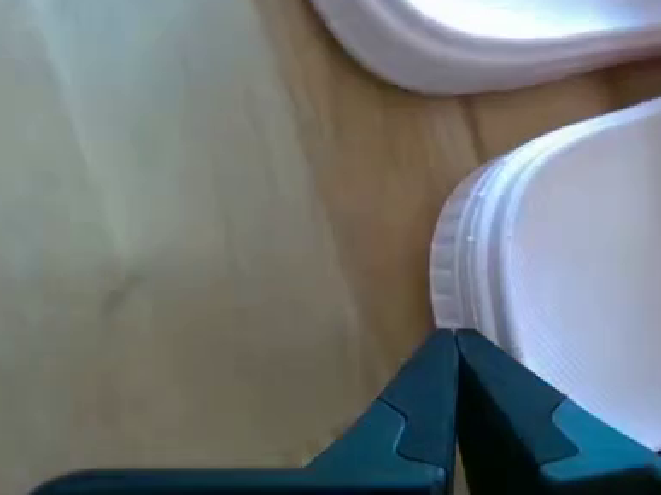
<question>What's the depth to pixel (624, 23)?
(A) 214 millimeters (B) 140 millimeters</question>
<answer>B</answer>
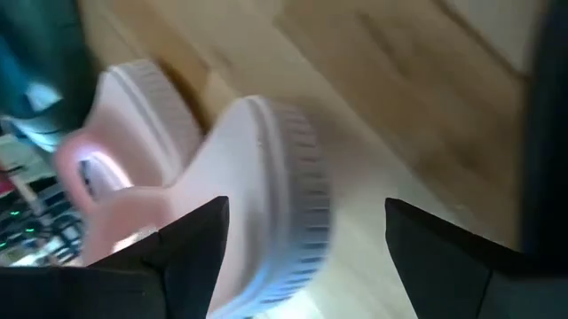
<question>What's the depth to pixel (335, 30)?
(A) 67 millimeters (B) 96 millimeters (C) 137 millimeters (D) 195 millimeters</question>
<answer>B</answer>
